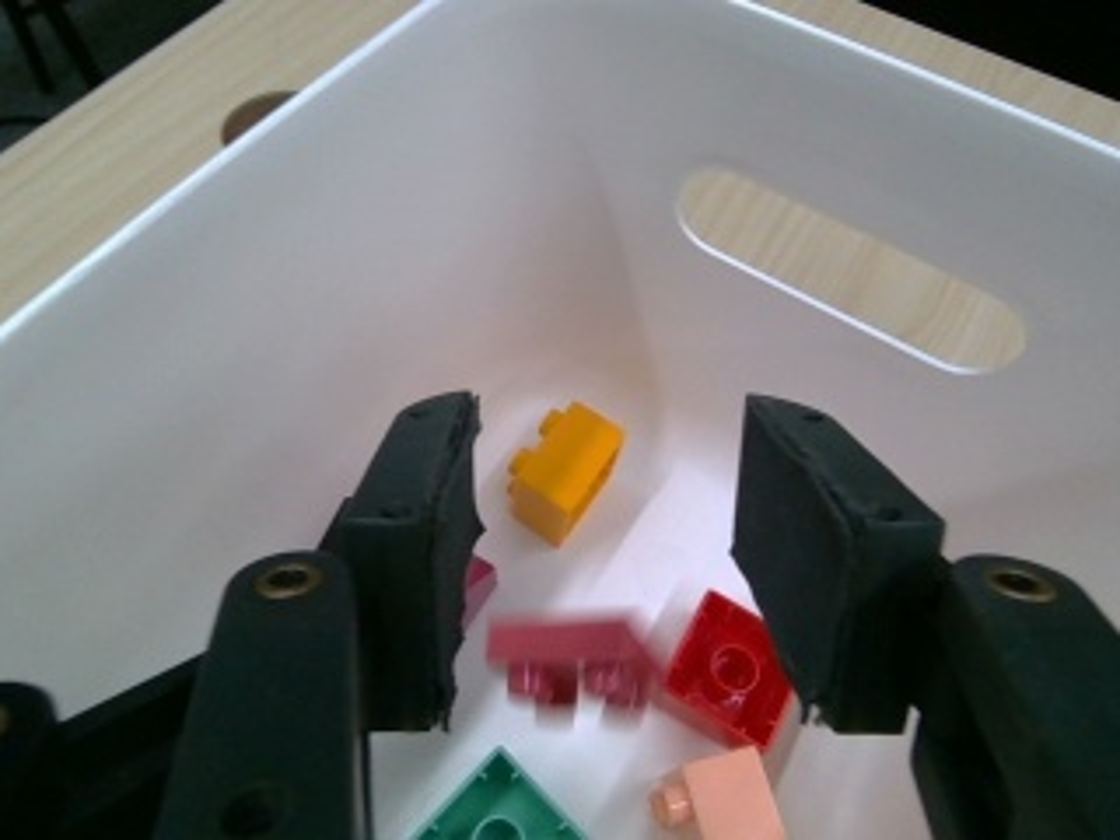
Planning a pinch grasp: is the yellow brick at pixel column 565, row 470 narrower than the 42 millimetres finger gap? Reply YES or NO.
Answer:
YES
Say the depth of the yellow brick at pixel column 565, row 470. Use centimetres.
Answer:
21.9
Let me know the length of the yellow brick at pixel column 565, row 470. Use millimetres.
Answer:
42
